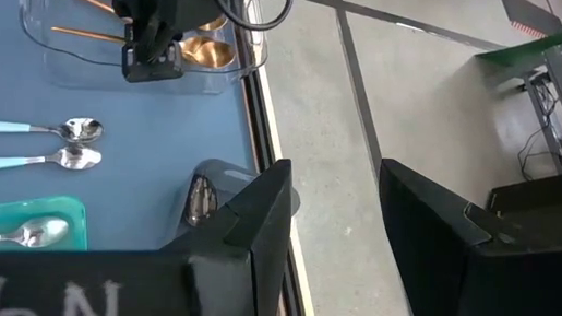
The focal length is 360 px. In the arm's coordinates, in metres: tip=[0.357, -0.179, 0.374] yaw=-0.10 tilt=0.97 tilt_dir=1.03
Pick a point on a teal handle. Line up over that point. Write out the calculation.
Teal handle: pixel (10, 128)
Where the gripper would land: (140, 267)
Offset right in the image ~ -0.155 m
Offset up in the image ~ 0.123 m
Image right, in the arm's axes = (cos(yaw), sin(yaw)) = (cos(-0.10), sin(-0.10)) = (0.995, -0.100)
Image up, in the arm's axes = (-sin(yaw), cos(yaw)) = (0.100, 0.995)
Move = offset right * image right + offset up * image up = -0.155 * (0.995, -0.100) + 0.123 * (0.100, 0.995) = (-0.142, 0.138) m
Goal = tip + move = (0.357, -0.179) + (-0.142, 0.138) = (0.215, -0.041) m
Distance to move = sqrt((-0.142)**2 + 0.138**2) = 0.198 m
Lined up before the move (within 0.02 m)? 0.198 >= 0.02, so no
